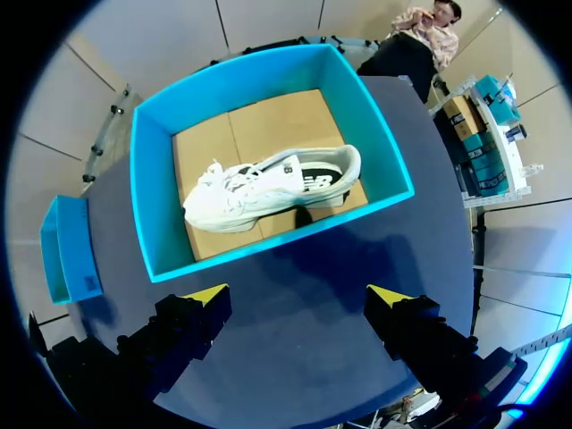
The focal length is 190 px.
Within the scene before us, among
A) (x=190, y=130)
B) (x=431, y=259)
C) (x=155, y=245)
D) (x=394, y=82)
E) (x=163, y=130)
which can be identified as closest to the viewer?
(x=155, y=245)

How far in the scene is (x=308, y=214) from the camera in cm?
34.0

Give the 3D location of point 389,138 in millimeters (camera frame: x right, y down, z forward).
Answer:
(123, -111, 218)

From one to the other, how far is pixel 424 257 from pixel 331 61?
1.491 feet

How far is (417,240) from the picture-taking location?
1.176 feet

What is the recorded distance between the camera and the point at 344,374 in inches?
12.96

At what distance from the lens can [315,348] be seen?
33.1 centimetres

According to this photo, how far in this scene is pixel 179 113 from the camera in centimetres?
27.2

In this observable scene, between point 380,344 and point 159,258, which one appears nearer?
point 159,258

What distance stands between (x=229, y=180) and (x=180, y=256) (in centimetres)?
16.1

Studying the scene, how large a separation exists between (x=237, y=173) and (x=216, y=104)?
0.188 metres

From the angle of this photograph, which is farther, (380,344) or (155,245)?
(380,344)

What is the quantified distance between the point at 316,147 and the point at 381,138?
0.143m

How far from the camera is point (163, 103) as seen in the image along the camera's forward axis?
8.68 inches

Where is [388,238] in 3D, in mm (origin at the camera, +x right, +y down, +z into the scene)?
(183, 37, 353)

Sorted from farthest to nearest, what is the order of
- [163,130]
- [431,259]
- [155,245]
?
[431,259], [163,130], [155,245]

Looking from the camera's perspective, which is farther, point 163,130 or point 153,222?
point 163,130

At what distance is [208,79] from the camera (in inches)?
8.94

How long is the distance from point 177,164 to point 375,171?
1.268 feet

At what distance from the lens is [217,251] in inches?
12.80

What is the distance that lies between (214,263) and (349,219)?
0.161 meters

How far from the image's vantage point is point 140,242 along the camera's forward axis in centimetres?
18.6

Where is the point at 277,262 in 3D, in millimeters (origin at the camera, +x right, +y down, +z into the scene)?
(-38, 77, 335)
